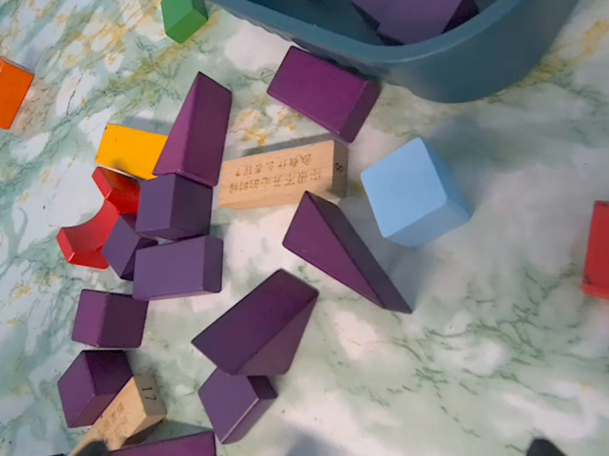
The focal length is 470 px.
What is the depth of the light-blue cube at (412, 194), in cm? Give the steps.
True span ≈ 3.2 cm
Edge pixels: (374, 215), (451, 175)
Apparent span = √((451 - 374)² + (215 - 175)²) = 87 px
Depth = focal length · true span / apparent span = 470 · 3.2 / 87 = 17.3 cm
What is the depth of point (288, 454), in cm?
21.5
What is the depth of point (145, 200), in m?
0.267
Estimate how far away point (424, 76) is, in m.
0.174
